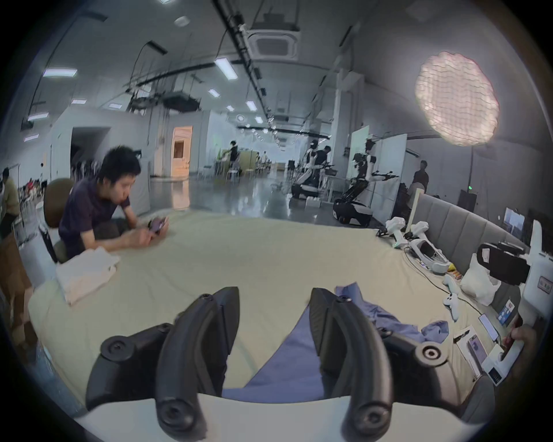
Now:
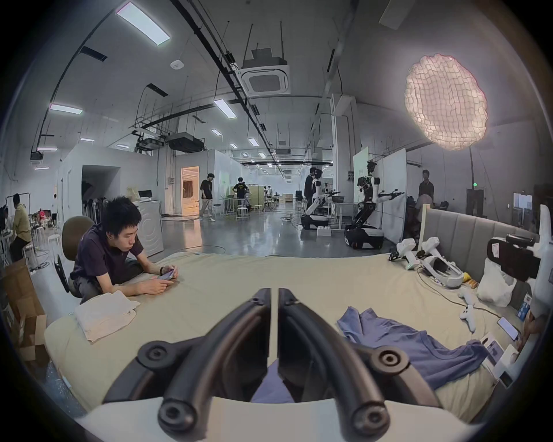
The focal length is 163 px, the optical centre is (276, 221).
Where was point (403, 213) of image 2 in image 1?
[394, 196]
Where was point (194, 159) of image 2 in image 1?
[188, 119]
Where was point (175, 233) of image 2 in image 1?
[163, 194]
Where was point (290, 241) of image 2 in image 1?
[278, 208]
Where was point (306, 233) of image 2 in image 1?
[295, 202]
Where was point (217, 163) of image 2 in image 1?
[211, 125]
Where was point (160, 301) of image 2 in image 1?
[144, 257]
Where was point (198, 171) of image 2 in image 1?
[190, 131]
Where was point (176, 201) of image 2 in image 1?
[166, 162]
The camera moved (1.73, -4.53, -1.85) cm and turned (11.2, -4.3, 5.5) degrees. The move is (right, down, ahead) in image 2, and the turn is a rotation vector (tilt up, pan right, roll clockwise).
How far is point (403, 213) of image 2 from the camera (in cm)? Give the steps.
In image 1: (394, 196)
Lens distortion: too large to triangulate
Depth ≈ 228.7 cm
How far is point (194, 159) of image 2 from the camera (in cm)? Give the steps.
In image 1: (188, 119)
Lens distortion: too large to triangulate
Depth ≈ 633.9 cm
